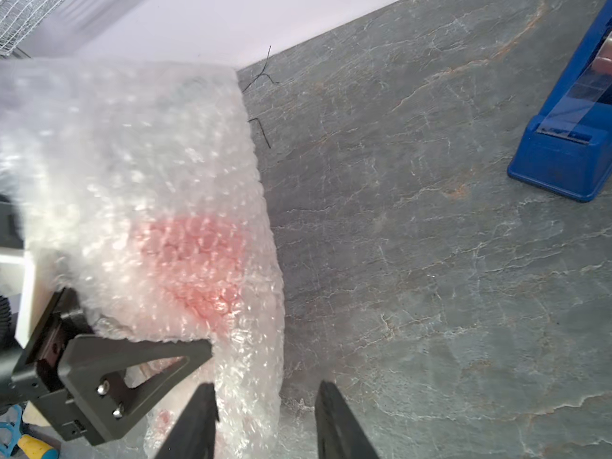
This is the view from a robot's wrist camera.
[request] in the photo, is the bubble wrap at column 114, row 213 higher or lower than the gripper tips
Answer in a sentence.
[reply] The bubble wrap at column 114, row 213 is higher in the photo.
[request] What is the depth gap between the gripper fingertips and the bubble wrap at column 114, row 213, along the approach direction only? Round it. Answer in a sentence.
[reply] Looking down the gripper's axis, the fingertips are behind the bubble wrap by 7 centimeters.
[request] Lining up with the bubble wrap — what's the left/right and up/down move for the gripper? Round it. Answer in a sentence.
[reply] The horizontal and vertical correction to target the bubble wrap is 7 centimeters to the left and 2 centimeters up.
